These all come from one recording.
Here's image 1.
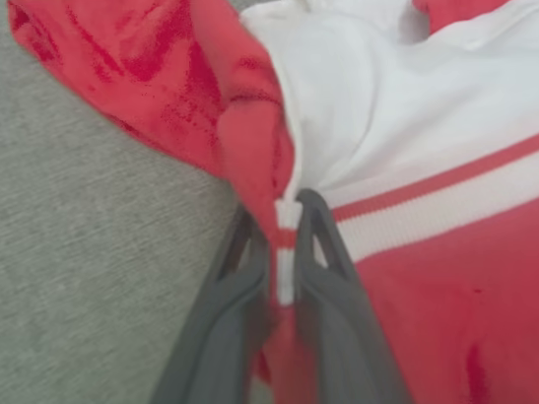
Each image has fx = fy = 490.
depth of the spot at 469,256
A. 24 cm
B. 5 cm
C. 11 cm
C
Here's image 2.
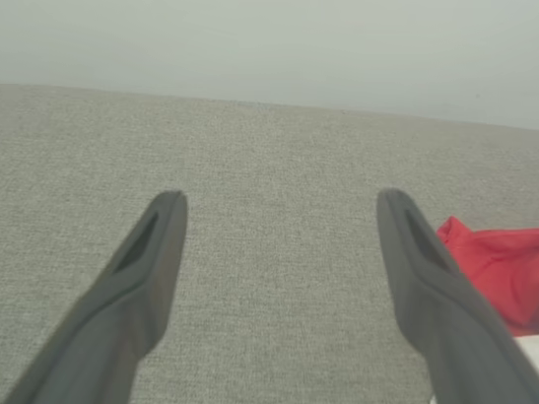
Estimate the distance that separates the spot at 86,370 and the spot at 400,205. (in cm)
6 cm
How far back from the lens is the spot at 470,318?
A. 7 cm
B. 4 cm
A
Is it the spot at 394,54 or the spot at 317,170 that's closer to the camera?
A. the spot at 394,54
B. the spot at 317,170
B
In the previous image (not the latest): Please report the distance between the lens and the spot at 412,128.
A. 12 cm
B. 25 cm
A
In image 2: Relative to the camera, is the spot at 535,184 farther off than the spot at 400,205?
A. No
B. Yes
B
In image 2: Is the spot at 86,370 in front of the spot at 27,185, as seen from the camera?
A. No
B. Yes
B
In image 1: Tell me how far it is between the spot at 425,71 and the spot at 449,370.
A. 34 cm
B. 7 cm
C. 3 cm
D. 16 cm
B
